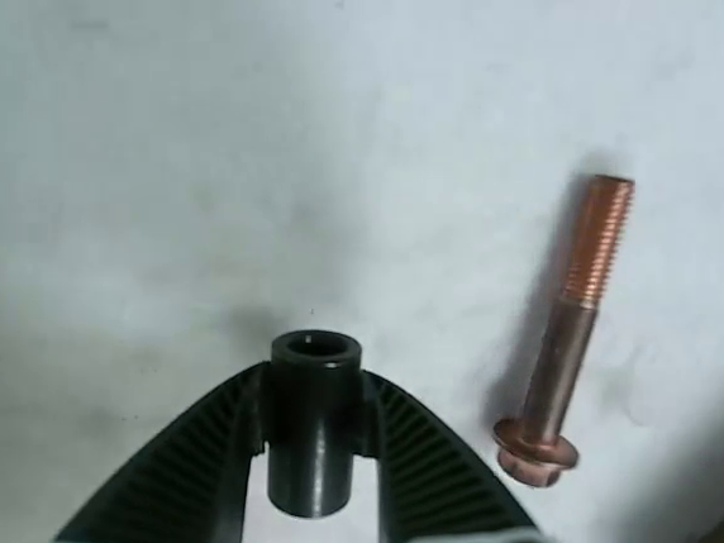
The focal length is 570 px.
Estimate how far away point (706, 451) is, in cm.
14.5
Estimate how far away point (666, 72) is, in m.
0.120
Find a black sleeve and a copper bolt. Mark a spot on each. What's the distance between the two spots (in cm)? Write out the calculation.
Black sleeve: at (313, 437), depth: about 12.0 cm
Copper bolt: at (566, 337), depth: about 12.9 cm
Offset in the image plane: about 6.0 cm
Depth offset = 12.9 - 12.0 = 0.9 cm
Straight-line distance = sqrt(offset in the image plane^2 + depth offset^2) = sqrt(6.0^2 + 0.9^2) = 6.1 cm
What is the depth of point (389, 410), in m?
0.115
